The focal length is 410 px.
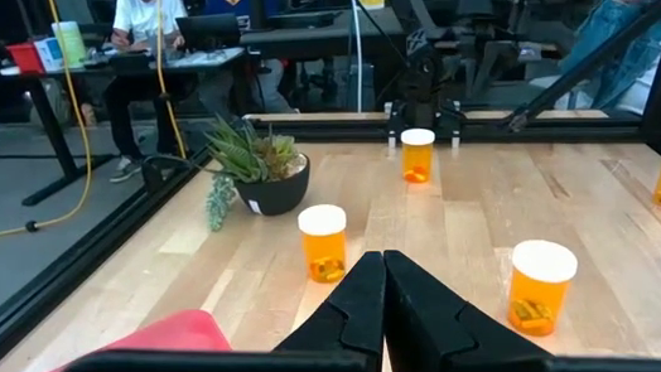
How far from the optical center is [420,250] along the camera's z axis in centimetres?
43.6

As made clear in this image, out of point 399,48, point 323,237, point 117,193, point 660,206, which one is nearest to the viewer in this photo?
point 323,237

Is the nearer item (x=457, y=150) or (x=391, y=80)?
(x=457, y=150)

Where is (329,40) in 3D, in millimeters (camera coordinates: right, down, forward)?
(-2, -357, 1016)

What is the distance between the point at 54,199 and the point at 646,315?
9.238ft

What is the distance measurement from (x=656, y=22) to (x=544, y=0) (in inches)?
7.44

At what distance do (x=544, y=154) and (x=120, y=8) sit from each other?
8.811 ft

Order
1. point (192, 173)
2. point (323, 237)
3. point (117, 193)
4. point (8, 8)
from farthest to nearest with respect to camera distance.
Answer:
point (8, 8) → point (117, 193) → point (192, 173) → point (323, 237)

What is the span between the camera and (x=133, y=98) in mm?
2507

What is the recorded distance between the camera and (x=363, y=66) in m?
1.030

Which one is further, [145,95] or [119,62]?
[145,95]

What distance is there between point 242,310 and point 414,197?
0.273 m

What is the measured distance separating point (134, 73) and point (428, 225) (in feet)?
6.167

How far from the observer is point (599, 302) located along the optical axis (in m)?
0.350

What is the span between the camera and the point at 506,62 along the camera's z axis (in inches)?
20.96

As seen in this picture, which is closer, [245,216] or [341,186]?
[245,216]

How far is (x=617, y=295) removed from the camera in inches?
14.01

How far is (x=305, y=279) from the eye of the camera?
407 mm

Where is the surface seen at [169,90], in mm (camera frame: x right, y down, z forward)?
(-782, -466, 2000)

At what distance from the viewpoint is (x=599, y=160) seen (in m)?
0.602

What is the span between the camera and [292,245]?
18.19 inches

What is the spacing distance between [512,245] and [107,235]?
460 mm

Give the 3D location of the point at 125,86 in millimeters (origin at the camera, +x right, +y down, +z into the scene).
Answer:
(-1220, -592, 2445)
